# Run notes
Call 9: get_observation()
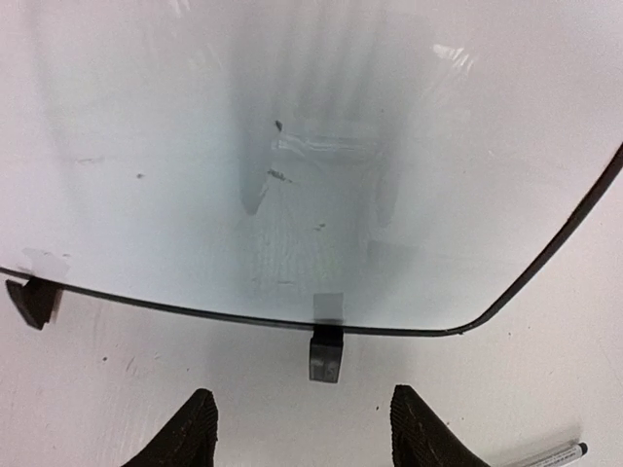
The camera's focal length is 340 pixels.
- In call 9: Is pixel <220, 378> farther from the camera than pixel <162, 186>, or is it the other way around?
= pixel <220, 378>
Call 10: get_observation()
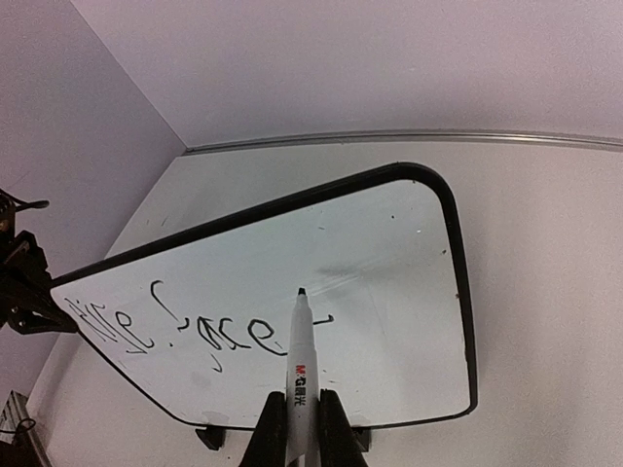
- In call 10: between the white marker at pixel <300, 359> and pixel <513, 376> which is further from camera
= pixel <513, 376>
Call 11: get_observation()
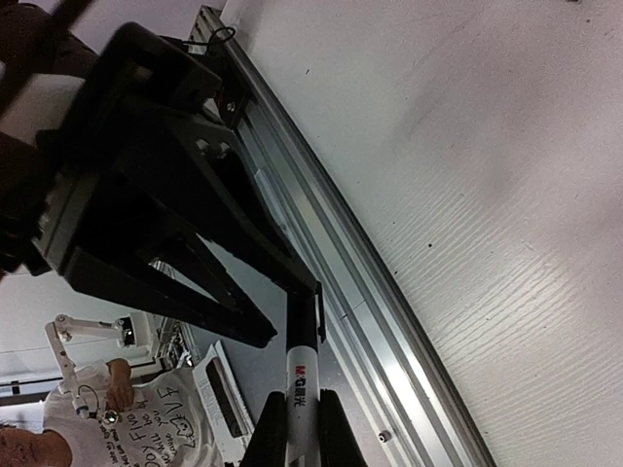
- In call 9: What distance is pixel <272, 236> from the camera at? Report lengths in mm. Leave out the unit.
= 101
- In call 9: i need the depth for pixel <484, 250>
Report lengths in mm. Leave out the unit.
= 100
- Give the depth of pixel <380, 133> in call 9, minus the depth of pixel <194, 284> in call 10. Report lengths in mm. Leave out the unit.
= -106
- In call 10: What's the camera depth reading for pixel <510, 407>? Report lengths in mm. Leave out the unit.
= 216
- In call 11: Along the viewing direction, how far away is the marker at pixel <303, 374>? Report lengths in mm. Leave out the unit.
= 96
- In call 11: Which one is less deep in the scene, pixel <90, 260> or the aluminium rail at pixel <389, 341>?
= pixel <90, 260>
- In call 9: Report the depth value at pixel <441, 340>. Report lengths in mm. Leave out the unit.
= 161
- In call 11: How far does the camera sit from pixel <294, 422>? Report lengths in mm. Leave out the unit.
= 81
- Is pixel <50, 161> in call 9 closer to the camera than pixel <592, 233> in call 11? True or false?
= true
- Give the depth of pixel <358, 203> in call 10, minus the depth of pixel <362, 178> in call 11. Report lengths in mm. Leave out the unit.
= -163
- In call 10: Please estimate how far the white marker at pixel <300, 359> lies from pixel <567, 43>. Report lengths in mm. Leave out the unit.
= 441
